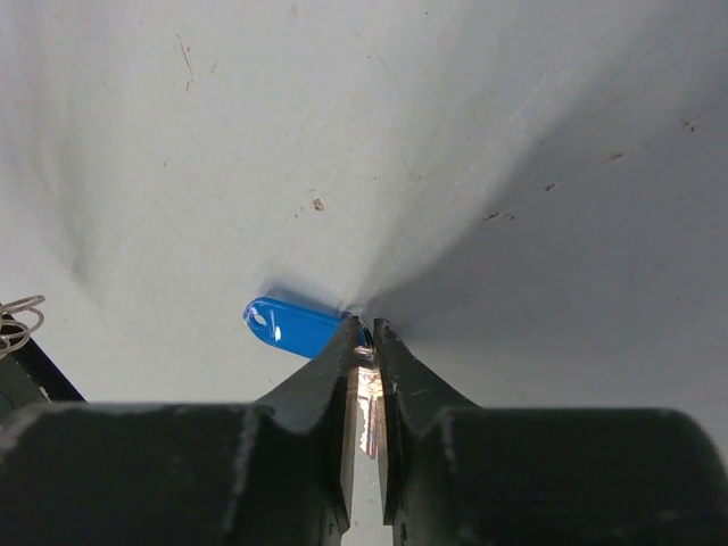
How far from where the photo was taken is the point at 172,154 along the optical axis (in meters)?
0.173

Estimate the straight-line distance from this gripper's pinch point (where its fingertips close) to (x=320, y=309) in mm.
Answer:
23

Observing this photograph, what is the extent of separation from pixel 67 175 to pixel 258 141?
0.412 feet

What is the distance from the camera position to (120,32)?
16.4cm

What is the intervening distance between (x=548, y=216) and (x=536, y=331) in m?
0.034

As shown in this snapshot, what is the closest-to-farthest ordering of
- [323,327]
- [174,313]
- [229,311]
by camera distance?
[323,327] < [229,311] < [174,313]

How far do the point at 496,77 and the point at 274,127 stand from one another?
0.237 ft

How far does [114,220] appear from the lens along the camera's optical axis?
20.8 cm

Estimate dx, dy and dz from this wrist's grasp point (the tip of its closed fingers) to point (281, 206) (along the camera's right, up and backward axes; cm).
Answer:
(-2.9, 4.1, -0.7)

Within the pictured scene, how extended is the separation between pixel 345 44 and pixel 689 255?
104 millimetres

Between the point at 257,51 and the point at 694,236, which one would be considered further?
the point at 257,51

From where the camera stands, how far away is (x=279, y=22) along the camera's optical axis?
132 mm

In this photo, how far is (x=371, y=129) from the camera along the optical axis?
130 mm

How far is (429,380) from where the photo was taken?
0.092 meters

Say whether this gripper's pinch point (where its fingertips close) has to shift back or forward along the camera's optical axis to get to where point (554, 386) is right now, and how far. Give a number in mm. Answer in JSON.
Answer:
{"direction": "back", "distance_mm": 19}

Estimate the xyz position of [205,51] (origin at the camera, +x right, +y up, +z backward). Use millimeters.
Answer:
(-55, 75, -149)

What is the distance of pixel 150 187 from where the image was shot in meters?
0.186

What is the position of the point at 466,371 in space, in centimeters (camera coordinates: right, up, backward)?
(3.2, -3.1, -14.4)

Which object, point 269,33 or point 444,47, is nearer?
point 444,47

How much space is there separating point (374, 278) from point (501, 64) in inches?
2.86

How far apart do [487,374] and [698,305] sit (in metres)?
0.060

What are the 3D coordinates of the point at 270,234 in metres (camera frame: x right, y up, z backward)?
(-0.036, 0.015, -0.164)

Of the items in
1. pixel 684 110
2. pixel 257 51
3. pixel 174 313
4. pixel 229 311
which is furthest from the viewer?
pixel 174 313

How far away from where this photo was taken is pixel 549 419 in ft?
0.111

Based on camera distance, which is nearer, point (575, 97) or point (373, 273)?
point (575, 97)

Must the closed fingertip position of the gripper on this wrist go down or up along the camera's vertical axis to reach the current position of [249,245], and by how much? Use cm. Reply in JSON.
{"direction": "up", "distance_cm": 2.8}

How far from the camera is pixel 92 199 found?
0.690 feet
